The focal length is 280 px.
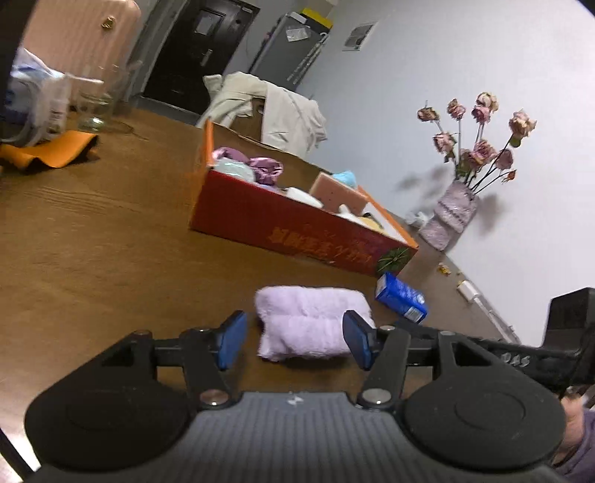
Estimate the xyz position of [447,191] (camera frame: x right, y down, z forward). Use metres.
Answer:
(0.509, -0.190, 0.828)

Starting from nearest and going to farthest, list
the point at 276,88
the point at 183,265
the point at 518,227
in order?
the point at 183,265
the point at 518,227
the point at 276,88

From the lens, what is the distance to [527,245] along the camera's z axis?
63.9 cm

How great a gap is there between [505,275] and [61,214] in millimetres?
1014

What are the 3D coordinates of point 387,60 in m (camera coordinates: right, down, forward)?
(0.598, -1.241, 1.454)

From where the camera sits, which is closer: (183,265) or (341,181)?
(183,265)

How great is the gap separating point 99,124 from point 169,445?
0.495 metres

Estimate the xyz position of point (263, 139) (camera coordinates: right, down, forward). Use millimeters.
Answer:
(-140, -466, 1120)

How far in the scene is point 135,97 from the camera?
10.884 feet

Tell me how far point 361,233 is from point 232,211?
16.0 centimetres

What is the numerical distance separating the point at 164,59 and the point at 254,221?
4.695 metres

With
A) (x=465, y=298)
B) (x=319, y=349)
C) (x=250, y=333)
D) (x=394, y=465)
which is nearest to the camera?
(x=394, y=465)

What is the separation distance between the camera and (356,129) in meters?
1.606

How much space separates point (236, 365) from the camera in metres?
0.174

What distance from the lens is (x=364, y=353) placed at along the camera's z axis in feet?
0.355

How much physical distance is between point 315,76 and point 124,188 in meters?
2.715

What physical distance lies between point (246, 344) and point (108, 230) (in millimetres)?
156

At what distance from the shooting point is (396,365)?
75 millimetres

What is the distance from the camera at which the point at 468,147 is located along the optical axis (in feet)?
2.922

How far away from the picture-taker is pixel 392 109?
4.408 ft

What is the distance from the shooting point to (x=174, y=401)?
5.4cm

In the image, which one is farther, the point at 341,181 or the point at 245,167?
the point at 341,181

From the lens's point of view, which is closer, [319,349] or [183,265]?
[319,349]
